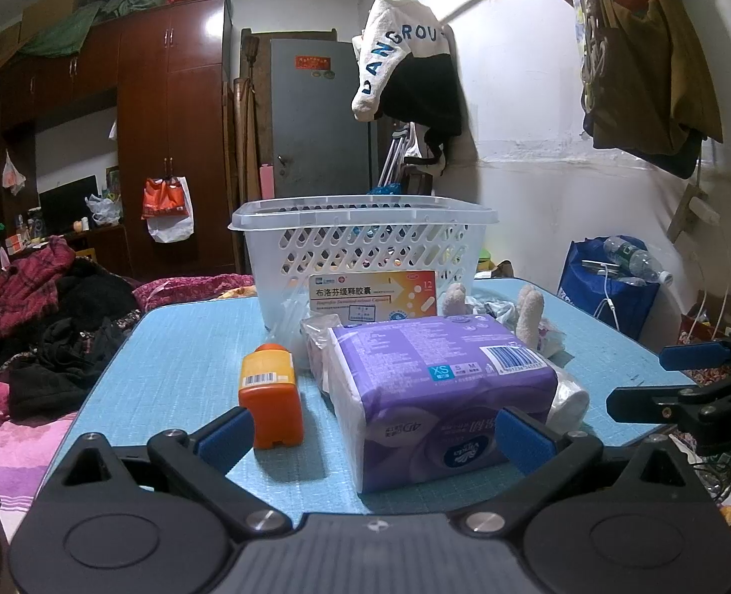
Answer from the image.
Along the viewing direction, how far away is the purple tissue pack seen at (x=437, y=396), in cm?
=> 17.7
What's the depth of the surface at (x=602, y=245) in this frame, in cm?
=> 78.3
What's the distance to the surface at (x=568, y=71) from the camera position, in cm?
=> 81.4
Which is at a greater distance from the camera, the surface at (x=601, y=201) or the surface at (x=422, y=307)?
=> surface at (x=601, y=201)
